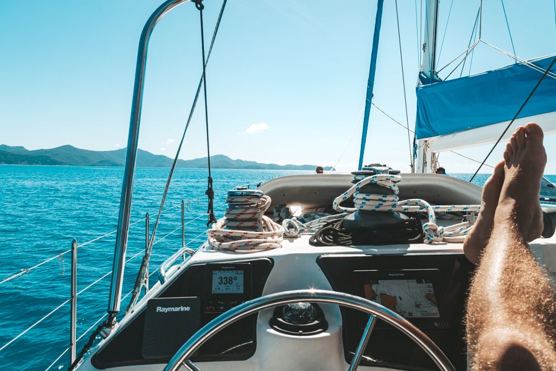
Between the stainless steel tube located at column 73, row 305 and the spot at pixel column 286, row 256, which is nearer the lens? the spot at pixel column 286, row 256
Between the spot at pixel column 247, row 198 and the spot at pixel column 539, row 217, which is nearer the lens? the spot at pixel column 539, row 217
distance from camera to the spot at pixel column 185, row 280? A rough figure will do. 1.5 m
